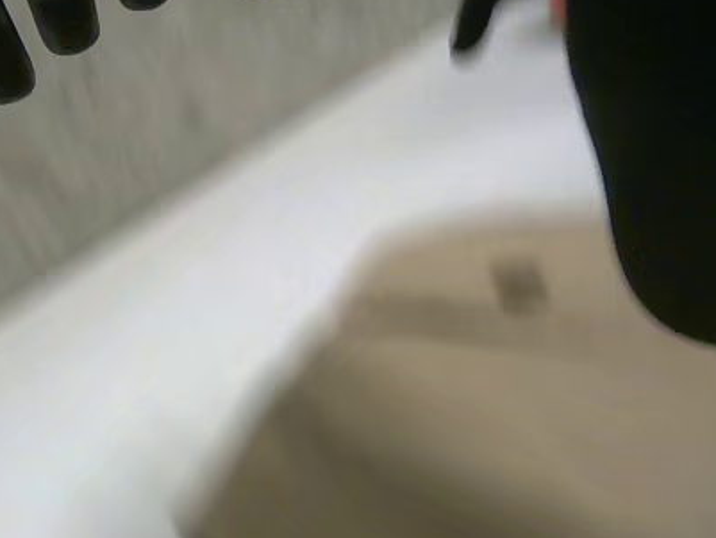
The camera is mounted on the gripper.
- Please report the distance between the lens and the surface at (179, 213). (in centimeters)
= 70.2
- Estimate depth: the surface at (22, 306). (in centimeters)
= 63.8
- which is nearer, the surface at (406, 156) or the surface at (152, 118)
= surface at (406, 156)
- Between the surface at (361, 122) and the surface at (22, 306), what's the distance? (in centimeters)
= 38.6
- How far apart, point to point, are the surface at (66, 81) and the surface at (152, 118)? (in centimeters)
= 9.4
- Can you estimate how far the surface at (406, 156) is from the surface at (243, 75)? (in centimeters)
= 26.6
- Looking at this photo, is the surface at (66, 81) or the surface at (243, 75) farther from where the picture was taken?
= surface at (243, 75)
